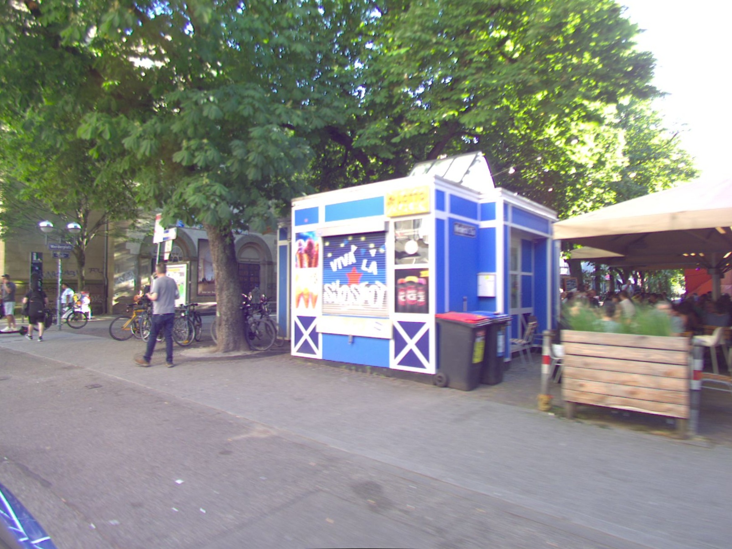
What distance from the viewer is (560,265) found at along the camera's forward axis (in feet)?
33.7

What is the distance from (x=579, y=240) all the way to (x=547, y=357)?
269 centimetres

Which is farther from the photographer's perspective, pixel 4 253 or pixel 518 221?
pixel 4 253

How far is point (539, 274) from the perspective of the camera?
1014 centimetres

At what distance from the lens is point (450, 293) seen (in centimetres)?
718

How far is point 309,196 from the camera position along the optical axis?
8.48 metres

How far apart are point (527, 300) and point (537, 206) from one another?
1.97m

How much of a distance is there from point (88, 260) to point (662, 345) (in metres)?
25.2

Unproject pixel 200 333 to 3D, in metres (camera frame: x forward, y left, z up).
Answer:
(12.11, 4.40, -1.53)

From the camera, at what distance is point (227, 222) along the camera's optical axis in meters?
8.28

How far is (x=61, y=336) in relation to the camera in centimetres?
1473

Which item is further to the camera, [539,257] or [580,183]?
[580,183]

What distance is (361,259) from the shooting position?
304 inches

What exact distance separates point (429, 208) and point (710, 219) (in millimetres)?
3628

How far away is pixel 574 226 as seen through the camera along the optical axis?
6924 mm

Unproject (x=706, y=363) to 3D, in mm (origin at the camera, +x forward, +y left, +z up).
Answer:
(4657, -3469, -877)

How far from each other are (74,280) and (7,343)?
1105 cm

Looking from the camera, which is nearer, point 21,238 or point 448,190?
point 448,190

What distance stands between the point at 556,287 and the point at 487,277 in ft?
10.1

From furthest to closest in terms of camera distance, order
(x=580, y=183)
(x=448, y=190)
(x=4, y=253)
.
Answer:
(x=4, y=253), (x=580, y=183), (x=448, y=190)

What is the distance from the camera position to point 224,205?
7.90m

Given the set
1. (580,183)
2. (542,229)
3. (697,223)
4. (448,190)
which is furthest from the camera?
(580,183)

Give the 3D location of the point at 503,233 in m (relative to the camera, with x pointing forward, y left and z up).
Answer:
(7.83, -2.35, 0.68)
